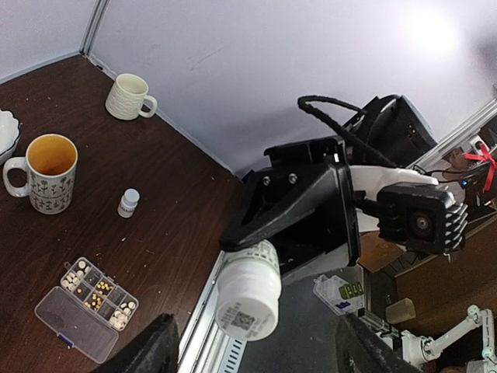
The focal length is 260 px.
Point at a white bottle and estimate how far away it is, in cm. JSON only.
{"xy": [249, 280], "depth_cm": 10.3}
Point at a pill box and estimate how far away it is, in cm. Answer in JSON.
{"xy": [88, 308], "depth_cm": 32.7}
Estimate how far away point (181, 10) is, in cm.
56.5
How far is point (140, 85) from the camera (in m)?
0.598
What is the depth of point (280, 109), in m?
0.673
